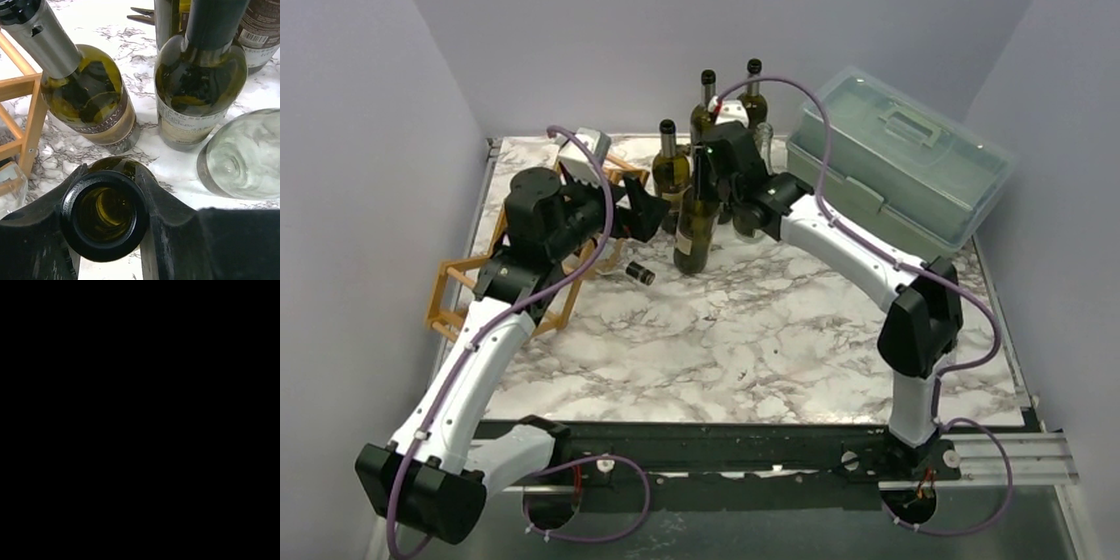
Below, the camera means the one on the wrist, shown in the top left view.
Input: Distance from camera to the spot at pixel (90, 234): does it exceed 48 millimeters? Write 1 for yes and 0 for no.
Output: 1
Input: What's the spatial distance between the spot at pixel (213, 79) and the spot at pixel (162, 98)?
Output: Around 45 millimeters, point to point.
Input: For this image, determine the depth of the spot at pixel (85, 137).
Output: It's about 252 millimeters away.
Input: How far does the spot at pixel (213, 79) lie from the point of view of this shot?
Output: Roughly 171 millimeters.
